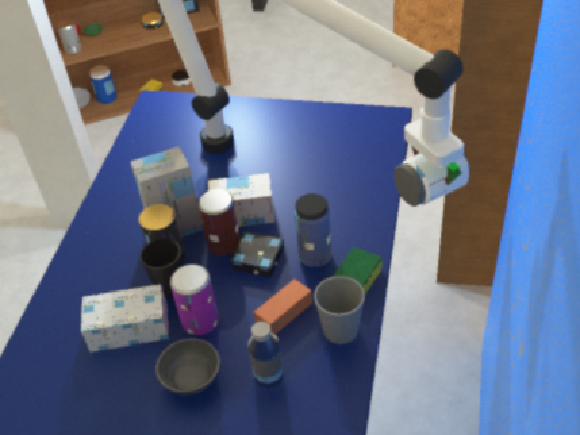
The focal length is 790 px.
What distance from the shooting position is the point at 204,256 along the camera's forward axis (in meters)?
1.533

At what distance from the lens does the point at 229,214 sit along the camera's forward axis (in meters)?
1.459

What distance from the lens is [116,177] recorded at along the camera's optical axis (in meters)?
1.714

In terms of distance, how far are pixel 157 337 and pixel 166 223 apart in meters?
0.204

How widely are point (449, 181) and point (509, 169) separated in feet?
3.075

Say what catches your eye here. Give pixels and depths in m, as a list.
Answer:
- can (219, 222): 1.459 m
- cup (161, 257): 1.464 m
- jar (312, 230): 1.413 m

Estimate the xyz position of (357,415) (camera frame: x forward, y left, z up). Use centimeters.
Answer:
(126.2, -10.9, -32.0)

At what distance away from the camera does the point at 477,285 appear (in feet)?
8.509

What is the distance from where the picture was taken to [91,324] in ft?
4.447

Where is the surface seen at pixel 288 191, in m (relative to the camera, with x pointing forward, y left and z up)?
(1.646, 0.003, 0.055)

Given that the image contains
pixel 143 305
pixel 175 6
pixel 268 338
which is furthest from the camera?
pixel 175 6

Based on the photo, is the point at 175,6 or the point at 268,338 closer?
the point at 268,338

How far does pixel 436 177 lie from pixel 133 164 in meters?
0.557

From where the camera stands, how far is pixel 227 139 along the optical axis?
5.671 feet

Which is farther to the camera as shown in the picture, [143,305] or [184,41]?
[184,41]

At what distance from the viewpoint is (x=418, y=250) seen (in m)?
2.723

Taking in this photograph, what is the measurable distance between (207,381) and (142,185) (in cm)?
38.9

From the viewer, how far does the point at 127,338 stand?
1.380 meters
